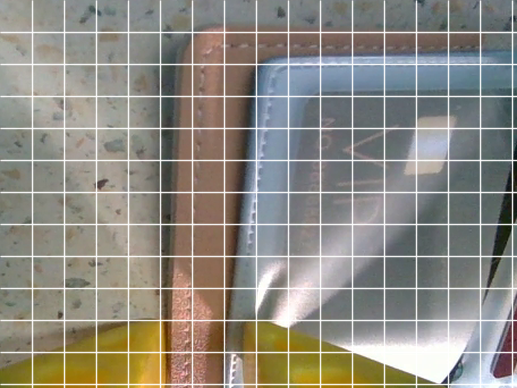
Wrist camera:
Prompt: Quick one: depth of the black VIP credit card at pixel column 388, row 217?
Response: Approximately 85 millimetres

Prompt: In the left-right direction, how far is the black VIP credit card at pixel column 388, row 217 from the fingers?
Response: Right 36 millimetres

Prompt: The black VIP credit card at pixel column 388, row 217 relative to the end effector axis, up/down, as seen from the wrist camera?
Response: Up 28 millimetres

